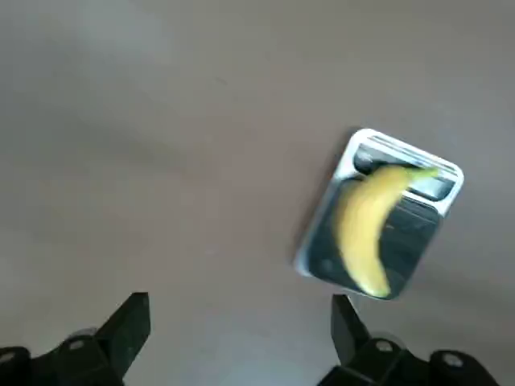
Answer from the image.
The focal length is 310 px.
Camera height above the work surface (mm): 387
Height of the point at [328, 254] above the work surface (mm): 17
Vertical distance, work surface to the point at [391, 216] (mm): 19
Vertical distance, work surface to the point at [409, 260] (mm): 18
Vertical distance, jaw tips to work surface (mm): 252
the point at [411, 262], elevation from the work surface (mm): 18
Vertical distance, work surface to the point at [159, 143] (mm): 0
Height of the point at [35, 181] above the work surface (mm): 0
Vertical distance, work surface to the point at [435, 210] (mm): 16
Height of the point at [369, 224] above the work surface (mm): 47
